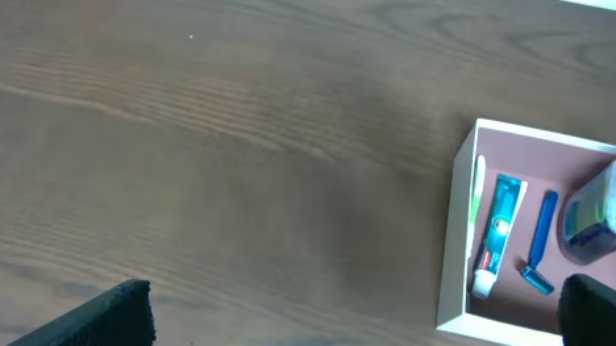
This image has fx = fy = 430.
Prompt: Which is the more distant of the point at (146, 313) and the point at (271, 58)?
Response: the point at (271, 58)

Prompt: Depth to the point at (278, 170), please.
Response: 49.3 centimetres

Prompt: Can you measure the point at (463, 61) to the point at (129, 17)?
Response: 46.4 centimetres

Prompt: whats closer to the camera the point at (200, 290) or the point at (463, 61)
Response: the point at (200, 290)

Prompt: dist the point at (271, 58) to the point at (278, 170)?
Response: 16.5 centimetres

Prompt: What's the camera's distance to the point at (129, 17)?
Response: 60.3 centimetres

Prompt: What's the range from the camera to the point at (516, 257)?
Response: 43.5 centimetres

